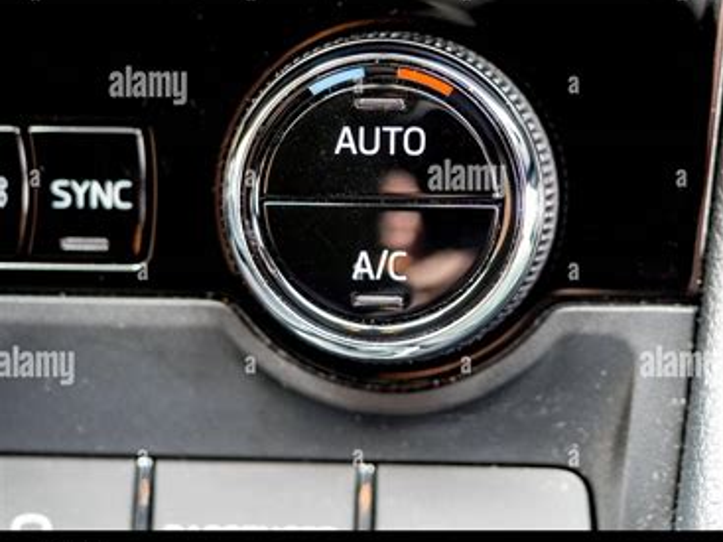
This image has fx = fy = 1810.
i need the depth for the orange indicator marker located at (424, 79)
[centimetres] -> Around 25.6 centimetres.
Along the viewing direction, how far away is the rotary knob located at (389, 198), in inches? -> Around 10.0 inches.
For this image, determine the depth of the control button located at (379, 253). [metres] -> Around 0.256 metres.
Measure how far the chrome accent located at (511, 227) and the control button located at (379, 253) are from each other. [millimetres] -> Around 19 millimetres.
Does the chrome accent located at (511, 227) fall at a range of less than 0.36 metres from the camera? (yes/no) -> Yes.
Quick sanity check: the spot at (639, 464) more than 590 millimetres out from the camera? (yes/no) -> No.
